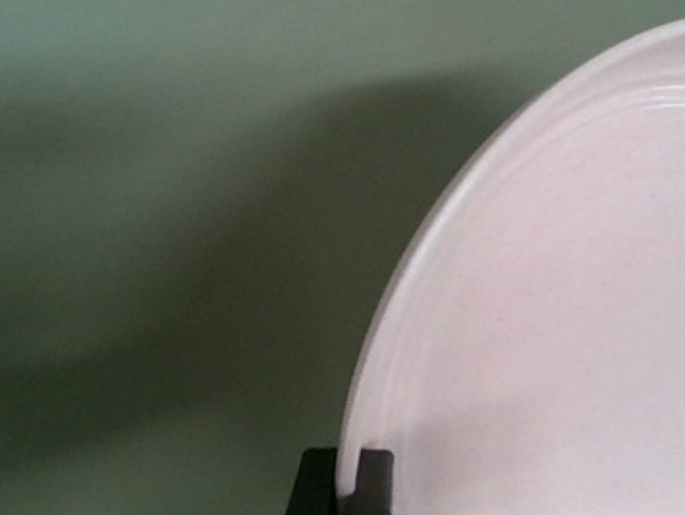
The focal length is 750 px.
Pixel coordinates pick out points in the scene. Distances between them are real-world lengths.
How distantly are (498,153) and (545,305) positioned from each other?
0.144 feet

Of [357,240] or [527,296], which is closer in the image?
[527,296]

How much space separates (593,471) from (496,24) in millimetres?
182

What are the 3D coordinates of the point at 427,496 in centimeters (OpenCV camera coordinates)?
(1.9, 5.2, 16.4)

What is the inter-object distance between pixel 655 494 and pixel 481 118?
0.162m

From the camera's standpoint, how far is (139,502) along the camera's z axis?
29.1 centimetres

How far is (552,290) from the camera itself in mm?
167

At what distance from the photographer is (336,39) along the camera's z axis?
0.883 ft

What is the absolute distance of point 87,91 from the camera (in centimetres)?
24.3

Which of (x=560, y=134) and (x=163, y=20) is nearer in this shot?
(x=560, y=134)

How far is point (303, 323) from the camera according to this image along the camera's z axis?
298mm

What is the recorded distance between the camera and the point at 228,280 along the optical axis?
28.1 cm

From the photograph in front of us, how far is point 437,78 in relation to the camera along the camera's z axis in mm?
289

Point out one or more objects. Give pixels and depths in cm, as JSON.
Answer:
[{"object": "pink plate", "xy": [674, 340], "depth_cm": 18.6}]

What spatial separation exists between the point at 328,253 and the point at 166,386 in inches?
3.05

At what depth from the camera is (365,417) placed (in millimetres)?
147

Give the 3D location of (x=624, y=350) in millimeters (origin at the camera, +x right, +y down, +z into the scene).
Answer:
(69, 23, 180)

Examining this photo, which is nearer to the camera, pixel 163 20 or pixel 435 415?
pixel 435 415
